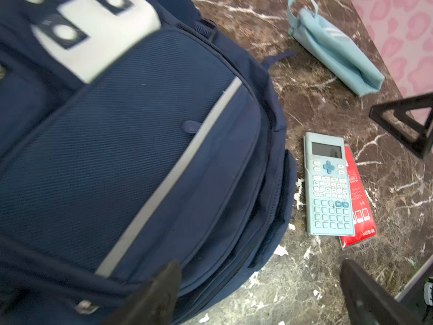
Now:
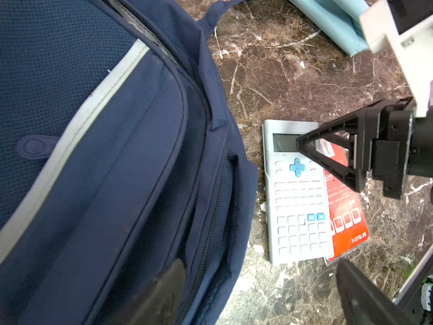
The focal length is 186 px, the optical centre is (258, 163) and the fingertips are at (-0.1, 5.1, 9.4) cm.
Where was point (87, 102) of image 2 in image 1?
[215, 107]
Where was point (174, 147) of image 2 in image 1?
[255, 138]
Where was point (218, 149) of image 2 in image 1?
[281, 142]
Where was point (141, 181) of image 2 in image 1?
[237, 155]
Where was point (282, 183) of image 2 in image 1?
[318, 176]
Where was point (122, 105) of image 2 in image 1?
[229, 111]
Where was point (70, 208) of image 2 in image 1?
[207, 162]
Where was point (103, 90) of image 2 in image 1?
[222, 102]
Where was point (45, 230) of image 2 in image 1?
[194, 171]
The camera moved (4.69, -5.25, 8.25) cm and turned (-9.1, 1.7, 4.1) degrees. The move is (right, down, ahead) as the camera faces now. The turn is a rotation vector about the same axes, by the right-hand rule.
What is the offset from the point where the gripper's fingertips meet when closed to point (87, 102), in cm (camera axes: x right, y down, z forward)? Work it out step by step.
Match in image 1: (215, 107)
Lens distortion: small
Without the rotation = (215, 107) rotated by (9.1, -1.7, -4.1) degrees = (201, 76)
Parallax in x = 201 - 87 = 114 px
Pixels from centre = 201 - 258 = -57 px
Depth = (focal length * move right - pixels from centre * move ahead) / parallax = (186 * 4.69 - (-57) * 8.25) / 114 = (872.34 - (-470.25)) / 114 = 1342.59 / 114 = 11.8 cm
Right of the camera ≈ -10.9 cm
Down from the camera ≈ -3.7 cm
From the fingertips = (right, down, depth) - fingertips = (-10.9, -3.7, 11.8) - (-0.1, 5.1, 9.4) = (-10.8, -8.8, 2.4) cm
Between the fingers? no
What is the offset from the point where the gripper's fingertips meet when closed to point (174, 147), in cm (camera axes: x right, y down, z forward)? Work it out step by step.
Match in image 1: (255, 138)
Lens distortion: small
Without the rotation = (255, 138) rotated by (9.1, -1.7, -4.1) degrees = (246, 107)
Parallax in x = 246 - 174 = 72 px
Pixels from centre = 246 - 258 = -12 px
Depth = (focal length * move right - pixels from centre * move ahead) / parallax = (186 * 4.69 - (-12) * 8.25) / 72 = (872.34 - (-99)) / 72 = 971.34 / 72 = 13.5 cm
Right of the camera = (x - centre x) * depth / focal length = (174 - 258) * 13.5 / 186 = -6.1 cm
Down from the camera = (y - centre y) * depth / focal length = (147 - 163) * 13.5 / 186 = -1.2 cm
From the fingertips = (right, down, depth) - fingertips = (-6.1, -1.2, 13.5) - (-0.1, 5.1, 9.4) = (-6.0, -6.3, 4.1) cm
Between the fingers? no
